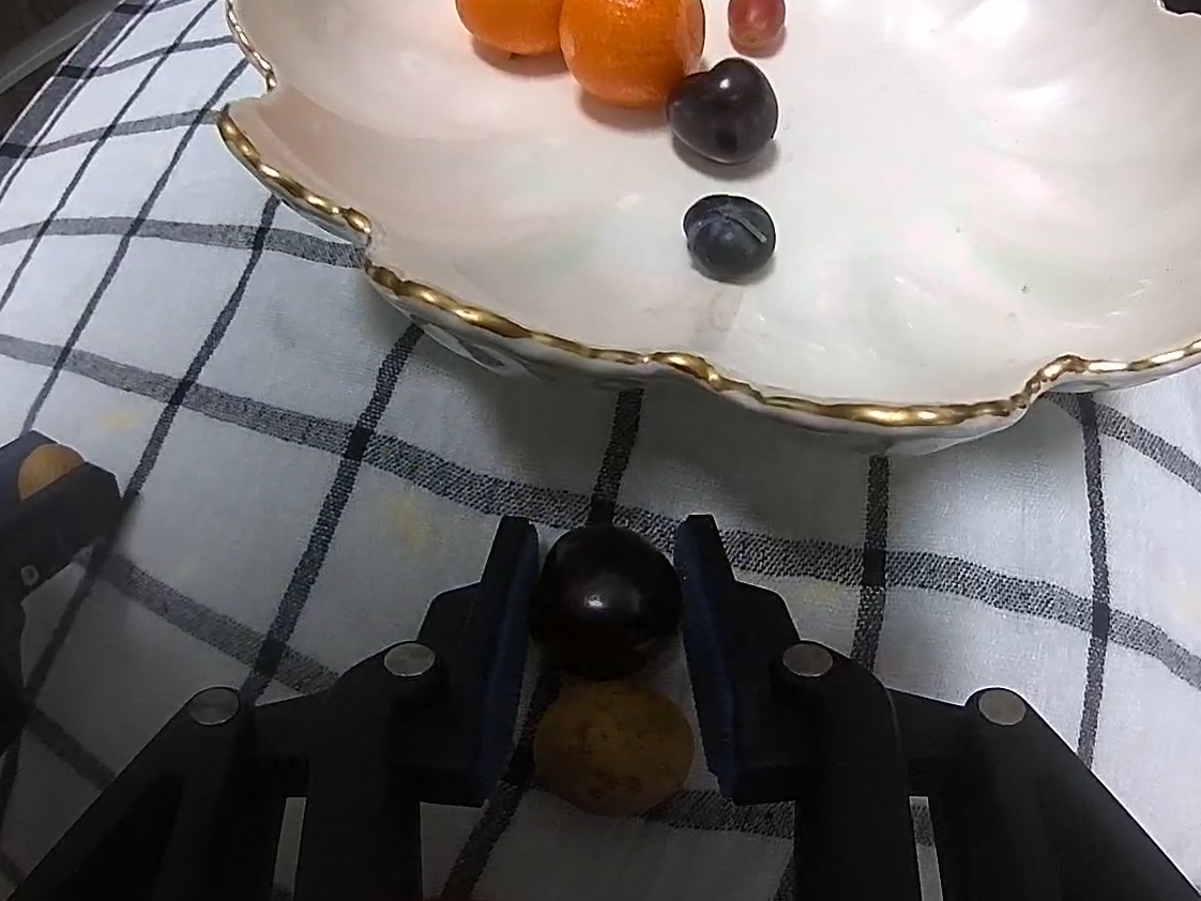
Question: For an observer way out past the glossy dark round plum located at (607, 601) and the red grape located at (754, 13), facing the camera, which would be the foreground object, the red grape located at (754, 13) or the glossy dark round plum located at (607, 601)?
Answer: the red grape

Question: If the camera may only move in a straight line, which of the dull yellow-brown fruit located at (614, 748) or the red grape located at (754, 13) is the shorter trip to bump?
Answer: the dull yellow-brown fruit

Question: If you convert top-origin pixel y to y-up coordinates using y' = height - y, which has the larger y', the dull yellow-brown fruit located at (614, 748) or the blueberry located at (730, 234)?
Answer: the blueberry

